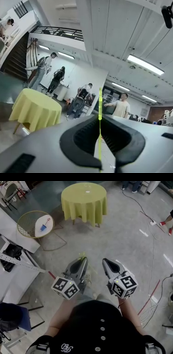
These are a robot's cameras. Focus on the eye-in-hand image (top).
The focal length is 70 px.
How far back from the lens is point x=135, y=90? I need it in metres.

3.757 m

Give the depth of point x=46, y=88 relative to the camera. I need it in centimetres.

393.9 cm

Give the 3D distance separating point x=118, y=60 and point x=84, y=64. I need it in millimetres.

2085 mm

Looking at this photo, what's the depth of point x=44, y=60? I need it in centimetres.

239.4 cm

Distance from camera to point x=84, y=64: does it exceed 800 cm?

Nope

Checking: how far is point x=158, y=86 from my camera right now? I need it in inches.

89.5 in

